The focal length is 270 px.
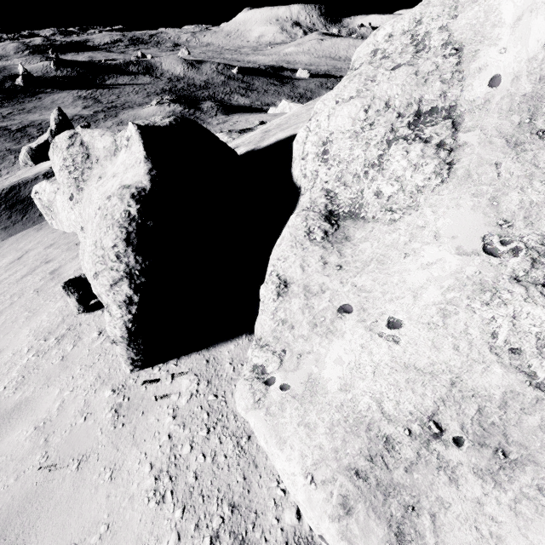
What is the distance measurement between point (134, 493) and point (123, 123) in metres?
53.5

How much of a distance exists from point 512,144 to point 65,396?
4.47m

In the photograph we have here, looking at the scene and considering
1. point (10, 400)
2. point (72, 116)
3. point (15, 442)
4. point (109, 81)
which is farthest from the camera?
point (109, 81)

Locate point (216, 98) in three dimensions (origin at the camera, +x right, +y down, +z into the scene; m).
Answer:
(-14.98, -46.77, 73.19)

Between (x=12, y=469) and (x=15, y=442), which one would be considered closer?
(x=12, y=469)

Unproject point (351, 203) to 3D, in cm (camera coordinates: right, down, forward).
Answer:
(64, -56, 222)

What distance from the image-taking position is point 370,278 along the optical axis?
1831mm

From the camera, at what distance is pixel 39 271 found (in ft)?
25.6

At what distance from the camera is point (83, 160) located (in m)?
3.16

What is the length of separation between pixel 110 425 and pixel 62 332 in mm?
2601

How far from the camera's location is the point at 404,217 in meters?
1.92

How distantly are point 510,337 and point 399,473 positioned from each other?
85cm

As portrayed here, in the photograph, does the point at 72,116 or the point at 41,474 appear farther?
the point at 72,116

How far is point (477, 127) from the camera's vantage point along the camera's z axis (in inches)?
72.1

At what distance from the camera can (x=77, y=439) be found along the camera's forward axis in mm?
2391

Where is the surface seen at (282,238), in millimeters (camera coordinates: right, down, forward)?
(84, -296, 2340)

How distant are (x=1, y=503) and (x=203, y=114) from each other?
53.3m

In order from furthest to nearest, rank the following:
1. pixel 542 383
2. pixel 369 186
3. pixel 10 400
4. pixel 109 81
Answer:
pixel 109 81 → pixel 10 400 → pixel 369 186 → pixel 542 383

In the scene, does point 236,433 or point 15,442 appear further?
point 15,442

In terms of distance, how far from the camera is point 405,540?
1126 millimetres

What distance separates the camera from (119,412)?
8.14 ft

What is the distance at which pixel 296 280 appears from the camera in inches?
80.1

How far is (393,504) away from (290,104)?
42119 mm
